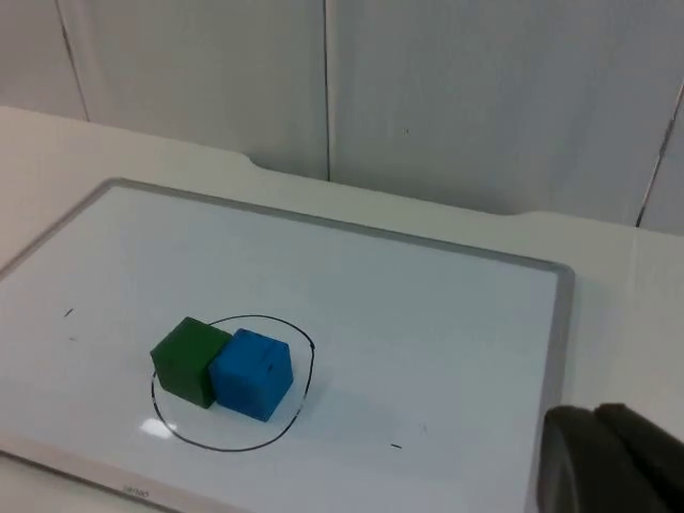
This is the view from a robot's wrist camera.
The distance from the camera to point (343, 432) is 54 centimeters.
The camera sees the green cube at pixel (190, 360) at a depth of 54 centimeters.
Looking through the camera, point (604, 416) is about 11 centimeters away.
